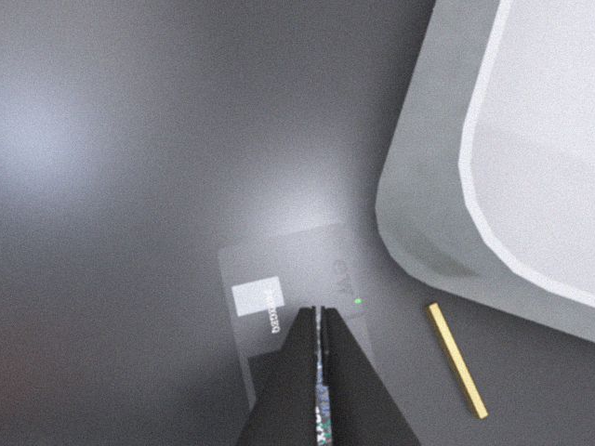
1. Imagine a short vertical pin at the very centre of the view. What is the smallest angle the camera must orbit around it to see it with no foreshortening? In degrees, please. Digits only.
81
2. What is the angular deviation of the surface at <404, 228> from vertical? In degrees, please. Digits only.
0
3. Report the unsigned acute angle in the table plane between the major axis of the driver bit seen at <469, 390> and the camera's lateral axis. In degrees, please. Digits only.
66
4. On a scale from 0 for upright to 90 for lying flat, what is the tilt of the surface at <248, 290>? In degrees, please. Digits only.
90
